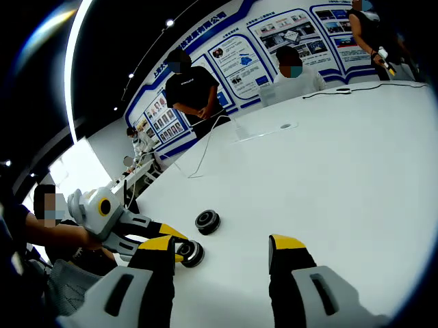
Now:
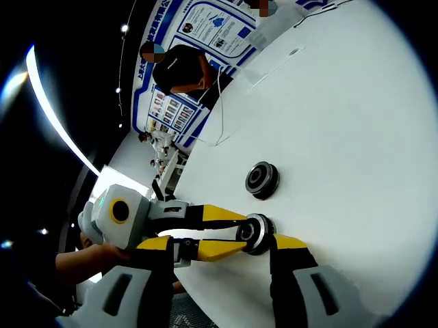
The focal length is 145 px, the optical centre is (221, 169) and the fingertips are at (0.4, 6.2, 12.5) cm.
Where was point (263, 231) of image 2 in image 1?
[195, 253]
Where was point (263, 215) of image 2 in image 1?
[199, 244]
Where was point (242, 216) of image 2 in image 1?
[186, 238]
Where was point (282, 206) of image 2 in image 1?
[214, 243]
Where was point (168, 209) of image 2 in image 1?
[136, 219]
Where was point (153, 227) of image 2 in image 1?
[121, 228]
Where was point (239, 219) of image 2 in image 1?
[183, 238]
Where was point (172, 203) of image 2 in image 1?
[140, 216]
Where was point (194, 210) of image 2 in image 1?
[154, 225]
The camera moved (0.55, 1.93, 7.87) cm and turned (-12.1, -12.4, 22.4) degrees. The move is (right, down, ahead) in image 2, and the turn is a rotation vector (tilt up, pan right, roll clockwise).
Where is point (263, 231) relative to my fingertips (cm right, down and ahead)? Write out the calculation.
Same point in image 1: (195, 253)
Lens distortion: too large to triangulate
Depth ≈ 11.8 cm
Right of the camera ≈ 3.8 cm
Down from the camera ≈ 5.6 cm
Offset = (right, down, depth) - fingertips = (3.8, 5.6, 11.8) - (0.4, 6.2, 12.5) = (3.4, -0.6, -0.7) cm
Is that point where the fingertips would close? maybe
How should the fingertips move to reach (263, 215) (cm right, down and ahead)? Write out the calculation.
Same point in image 1: (199, 244)
Lens distortion: too large to triangulate
Depth ≈ 13.3 cm
Right of the camera ≈ 4.1 cm
Down from the camera ≈ 4.6 cm
Offset = (right, down, depth) - fingertips = (4.1, 4.6, 13.3) - (0.4, 6.2, 12.5) = (3.7, -1.6, 0.8) cm
Is that point where the fingertips would close? maybe
